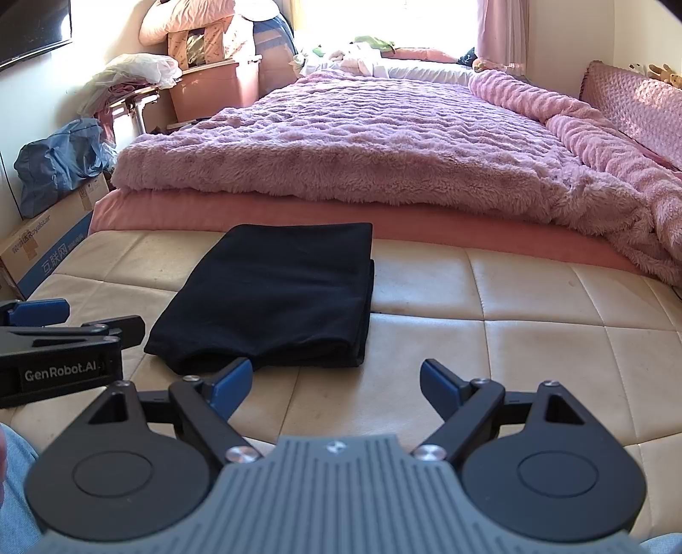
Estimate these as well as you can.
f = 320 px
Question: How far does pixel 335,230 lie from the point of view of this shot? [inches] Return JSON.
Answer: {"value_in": 16.7}

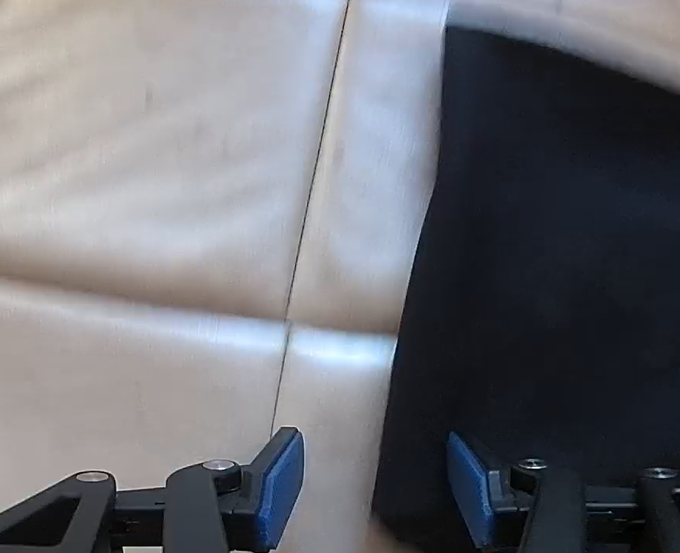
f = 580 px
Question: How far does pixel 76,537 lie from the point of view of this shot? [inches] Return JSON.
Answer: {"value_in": 2.8}

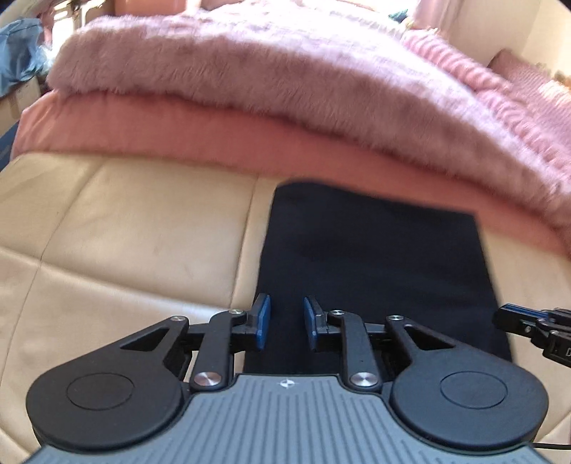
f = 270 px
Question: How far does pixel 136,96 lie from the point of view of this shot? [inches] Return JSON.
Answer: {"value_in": 11.0}

